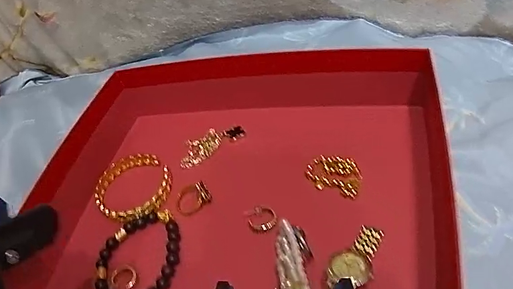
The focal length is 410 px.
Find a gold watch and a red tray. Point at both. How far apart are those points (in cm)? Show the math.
Gold watch: pixel (352, 263), depth ≈ 20.0 cm
Red tray: pixel (371, 106), depth ≈ 29.2 cm
Gap in the image plane ≈ 10.2 cm
Depth gap = 29.2 - 20.0 = 9.2 cm
Straight-line distance = √(gap in the image plane² + depth gap²) = √(10.2² + 9.2²) = 13.7 cm
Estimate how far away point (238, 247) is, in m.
0.23
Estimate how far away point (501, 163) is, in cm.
24.7
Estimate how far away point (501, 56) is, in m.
0.32
